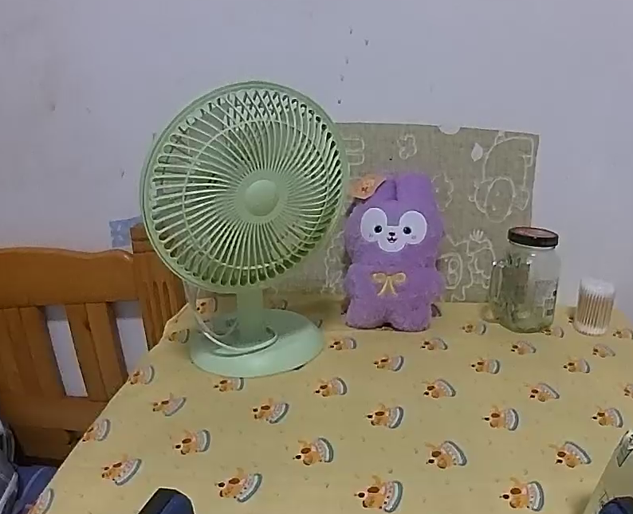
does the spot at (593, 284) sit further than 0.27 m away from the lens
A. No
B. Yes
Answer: B
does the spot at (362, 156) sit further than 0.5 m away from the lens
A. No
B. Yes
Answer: B
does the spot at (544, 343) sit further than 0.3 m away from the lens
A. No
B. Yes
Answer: B
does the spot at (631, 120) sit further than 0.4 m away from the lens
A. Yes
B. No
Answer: A
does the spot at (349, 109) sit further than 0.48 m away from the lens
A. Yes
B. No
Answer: A
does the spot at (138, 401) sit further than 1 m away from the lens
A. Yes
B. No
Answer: B
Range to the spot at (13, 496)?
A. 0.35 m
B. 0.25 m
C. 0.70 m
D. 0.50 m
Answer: C
